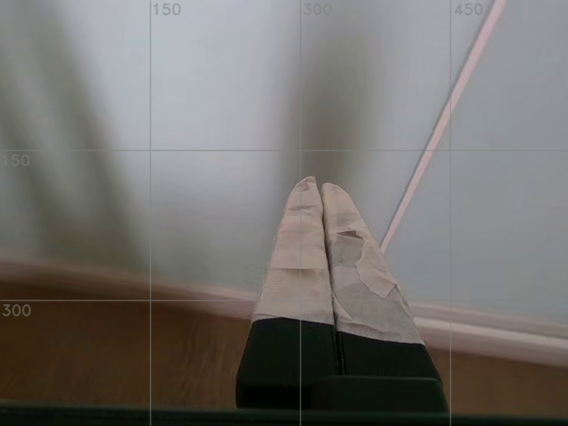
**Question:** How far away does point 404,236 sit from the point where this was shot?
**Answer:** 629 millimeters.

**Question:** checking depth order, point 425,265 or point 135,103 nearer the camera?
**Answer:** Point 135,103.

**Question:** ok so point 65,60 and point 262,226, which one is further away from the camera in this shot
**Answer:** Point 262,226.

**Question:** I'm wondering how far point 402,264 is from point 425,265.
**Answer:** 40 millimeters.

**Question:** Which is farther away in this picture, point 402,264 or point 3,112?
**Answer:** Point 402,264.

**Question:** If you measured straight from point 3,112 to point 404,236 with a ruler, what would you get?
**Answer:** 619 millimeters.

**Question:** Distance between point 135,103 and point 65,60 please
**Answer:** 90 millimeters.

